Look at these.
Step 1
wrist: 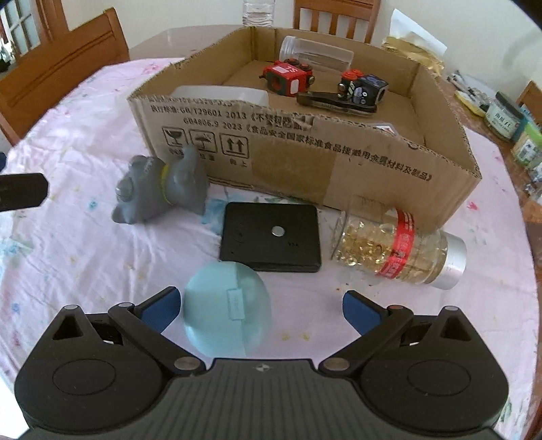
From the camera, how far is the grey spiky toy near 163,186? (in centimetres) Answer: 16
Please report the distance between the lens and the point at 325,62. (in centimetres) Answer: 26
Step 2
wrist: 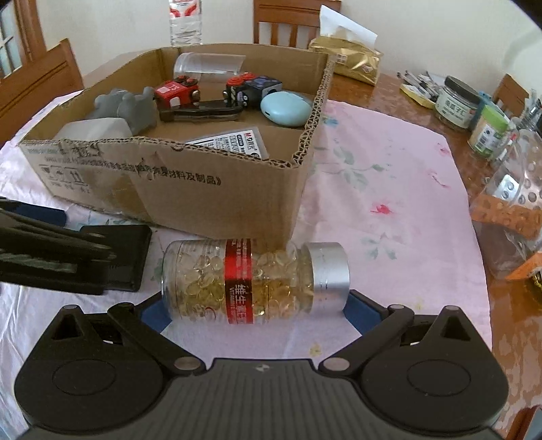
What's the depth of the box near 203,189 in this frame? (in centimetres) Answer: 12
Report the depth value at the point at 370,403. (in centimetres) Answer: 4
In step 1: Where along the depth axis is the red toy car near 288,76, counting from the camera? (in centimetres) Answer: 23
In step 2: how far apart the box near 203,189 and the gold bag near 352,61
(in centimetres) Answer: 40
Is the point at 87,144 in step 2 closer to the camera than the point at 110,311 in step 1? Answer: no
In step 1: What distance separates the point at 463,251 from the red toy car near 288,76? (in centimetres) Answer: 23
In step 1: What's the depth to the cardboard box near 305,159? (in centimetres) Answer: 15
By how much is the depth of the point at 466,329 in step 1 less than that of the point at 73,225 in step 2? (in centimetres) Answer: 12
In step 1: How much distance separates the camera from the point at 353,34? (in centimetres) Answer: 82
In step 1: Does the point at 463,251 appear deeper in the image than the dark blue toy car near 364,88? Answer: no
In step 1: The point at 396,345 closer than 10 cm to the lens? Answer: yes
